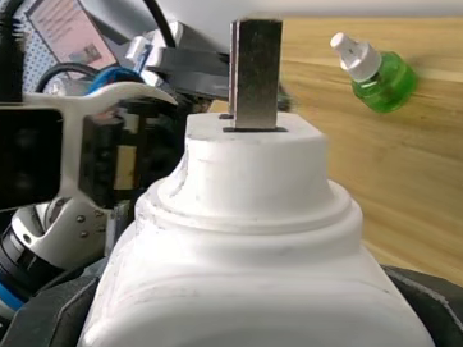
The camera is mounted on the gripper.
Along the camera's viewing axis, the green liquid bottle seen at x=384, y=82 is 41.4 centimetres out.
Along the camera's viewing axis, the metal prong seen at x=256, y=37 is 7.5 centimetres out.
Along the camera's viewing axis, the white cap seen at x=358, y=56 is 40.4 centimetres out.
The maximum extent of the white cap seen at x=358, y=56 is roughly 4.6 centimetres.
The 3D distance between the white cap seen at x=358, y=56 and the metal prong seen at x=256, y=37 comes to 36.9 centimetres.
